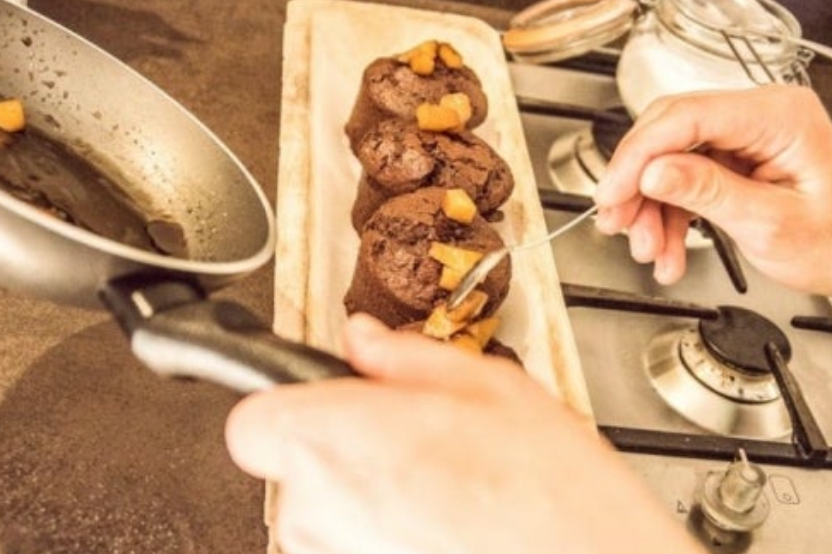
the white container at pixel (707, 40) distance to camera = 86.3 centimetres
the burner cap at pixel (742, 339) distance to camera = 79.7 centimetres
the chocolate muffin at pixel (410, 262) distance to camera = 76.5 centimetres
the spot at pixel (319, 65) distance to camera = 89.5 centimetres
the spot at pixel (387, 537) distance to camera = 54.1 centimetres
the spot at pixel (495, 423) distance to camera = 55.3 centimetres
